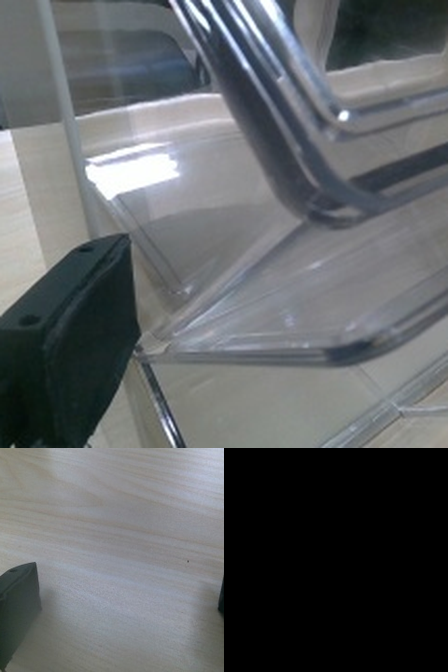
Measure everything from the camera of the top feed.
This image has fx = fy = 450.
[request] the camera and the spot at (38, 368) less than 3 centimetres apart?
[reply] no
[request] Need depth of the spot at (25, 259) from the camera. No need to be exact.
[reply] 31 centimetres
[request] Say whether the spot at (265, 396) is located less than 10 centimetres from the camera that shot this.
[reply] no
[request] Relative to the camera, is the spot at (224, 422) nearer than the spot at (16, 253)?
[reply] yes
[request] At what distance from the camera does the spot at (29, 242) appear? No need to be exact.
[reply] 32 centimetres
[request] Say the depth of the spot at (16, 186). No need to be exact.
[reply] 36 centimetres
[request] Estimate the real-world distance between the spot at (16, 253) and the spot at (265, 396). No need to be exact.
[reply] 19 centimetres
